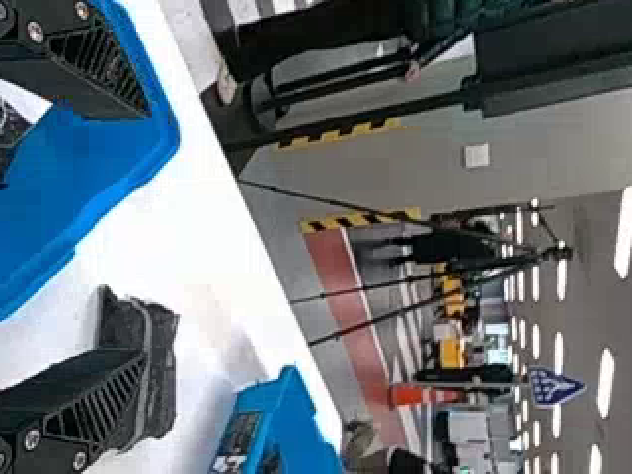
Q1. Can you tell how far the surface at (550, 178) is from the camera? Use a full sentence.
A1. The surface at (550, 178) has a depth from the camera of 94.7 inches.

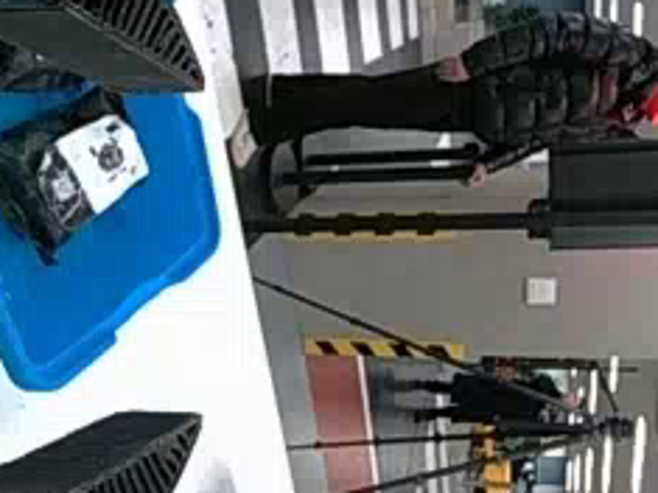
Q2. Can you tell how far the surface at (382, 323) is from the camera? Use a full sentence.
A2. The surface at (382, 323) has a depth from the camera of 114.5 inches.

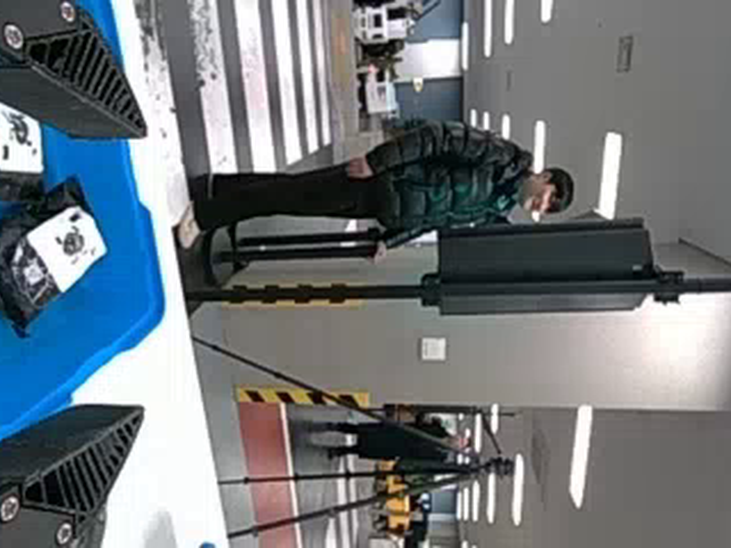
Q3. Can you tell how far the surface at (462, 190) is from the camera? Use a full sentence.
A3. The surface at (462, 190) has a depth from the camera of 91.5 inches.

